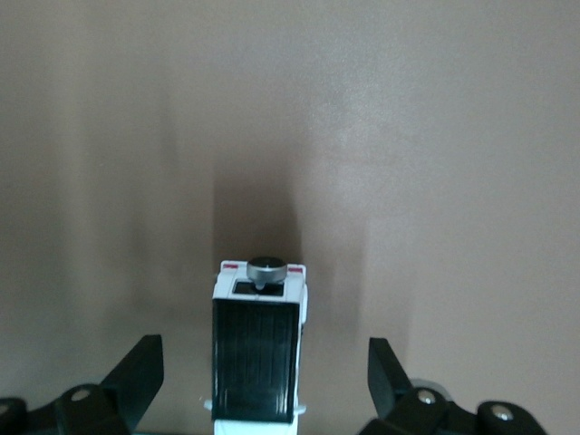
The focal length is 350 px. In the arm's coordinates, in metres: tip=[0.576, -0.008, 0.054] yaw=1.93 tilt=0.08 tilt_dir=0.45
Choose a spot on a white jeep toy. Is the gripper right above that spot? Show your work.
White jeep toy: at (256, 358)
Spot straight below the gripper: (269, 340)
Offset right in the picture ≈ -0.007 m
Offset up in the picture ≈ -0.009 m
Picture right, in the arm's axes = (cos(yaw), sin(yaw)) = (cos(1.93), sin(1.93)) = (-0.352, 0.936)
Picture up, in the arm's axes = (-sin(yaw), cos(yaw)) = (-0.936, -0.352)
Move = offset right × picture right + offset up × picture up = -0.007 × (-0.352, 0.936) + (-0.009) × (-0.936, -0.352) = (0.011, -0.003) m
New position = tip + move = (0.576, -0.008) + (0.011, -0.003) = (0.587, -0.011) m
Distance to move = √(0.011² + (-0.003)²) = 0.011 m
Lined up (within 0.02 m)? 0.011 < 0.02, so yes
